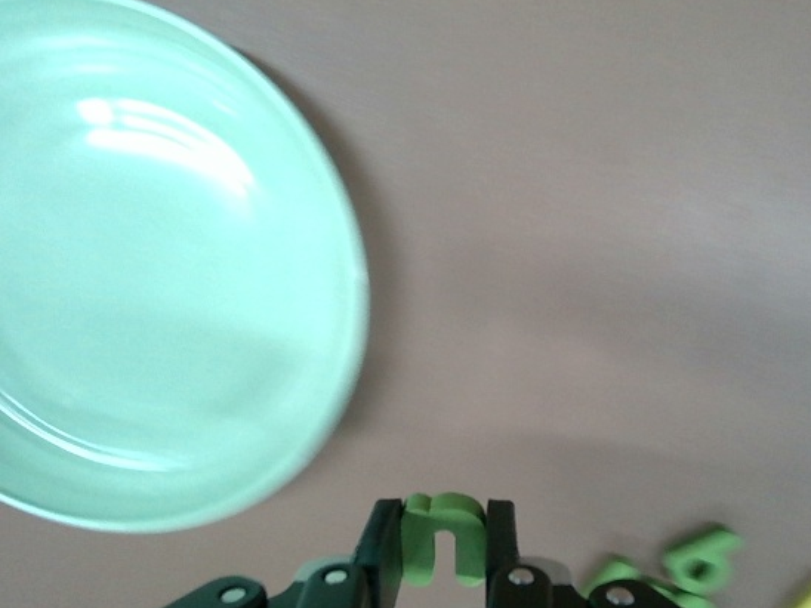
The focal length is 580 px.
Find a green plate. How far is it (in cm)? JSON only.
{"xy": [185, 283], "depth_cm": 23.2}
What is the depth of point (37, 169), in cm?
22.2
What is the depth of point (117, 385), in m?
0.241
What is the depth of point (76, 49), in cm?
20.7
